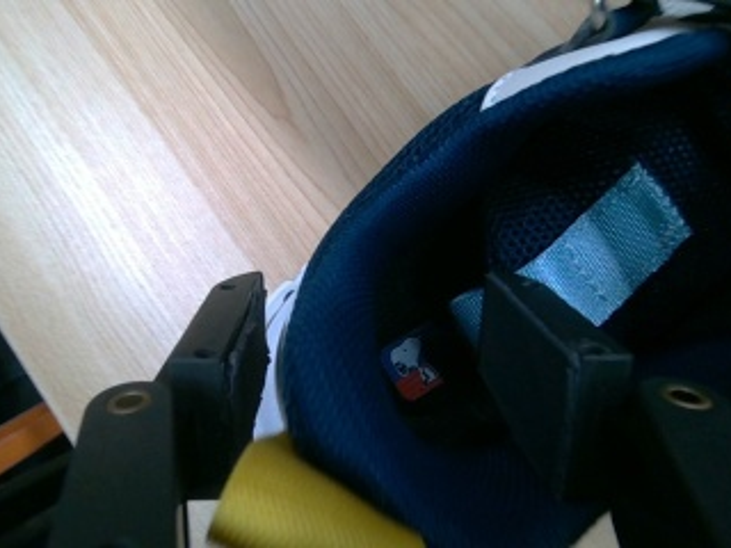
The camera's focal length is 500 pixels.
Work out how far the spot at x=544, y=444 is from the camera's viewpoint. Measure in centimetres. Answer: 8 cm
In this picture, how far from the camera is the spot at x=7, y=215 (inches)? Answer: 6 in
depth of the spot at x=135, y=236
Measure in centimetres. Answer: 16 cm
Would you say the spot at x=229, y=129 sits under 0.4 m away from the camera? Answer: Yes
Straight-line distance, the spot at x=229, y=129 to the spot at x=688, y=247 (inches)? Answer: 6 in
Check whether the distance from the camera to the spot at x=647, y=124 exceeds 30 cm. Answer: No
